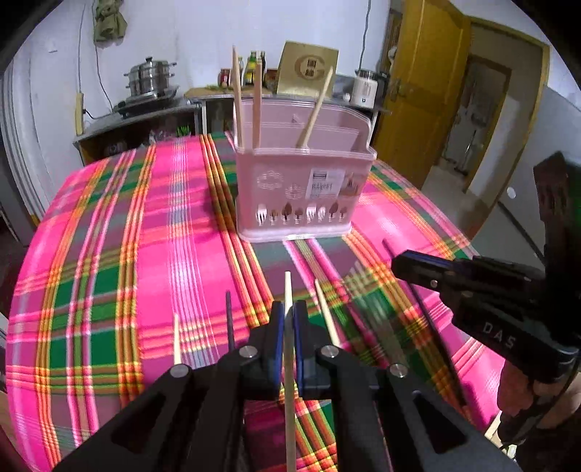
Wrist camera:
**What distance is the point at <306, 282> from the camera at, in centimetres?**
22.5 cm.

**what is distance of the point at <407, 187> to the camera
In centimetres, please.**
40.2 cm.

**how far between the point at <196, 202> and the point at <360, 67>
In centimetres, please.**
174.8 cm.

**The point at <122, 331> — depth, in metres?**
0.158 m.

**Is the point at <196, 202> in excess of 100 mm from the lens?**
Yes.

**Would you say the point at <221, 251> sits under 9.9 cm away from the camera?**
No.

